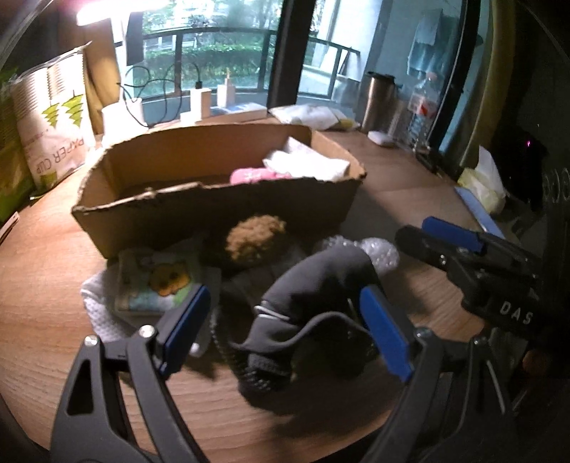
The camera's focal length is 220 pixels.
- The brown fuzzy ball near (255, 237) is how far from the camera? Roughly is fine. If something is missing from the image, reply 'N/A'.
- The depth is 128 mm.
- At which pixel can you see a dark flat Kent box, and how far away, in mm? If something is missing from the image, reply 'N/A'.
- N/A
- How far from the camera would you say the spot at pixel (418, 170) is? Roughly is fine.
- About 392 mm.
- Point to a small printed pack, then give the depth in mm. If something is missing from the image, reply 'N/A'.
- (157, 281), 126 mm
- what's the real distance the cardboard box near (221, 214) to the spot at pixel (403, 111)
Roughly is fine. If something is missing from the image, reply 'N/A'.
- Around 534 mm, point to point.
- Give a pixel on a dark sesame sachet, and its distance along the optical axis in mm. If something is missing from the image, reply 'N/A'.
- N/A
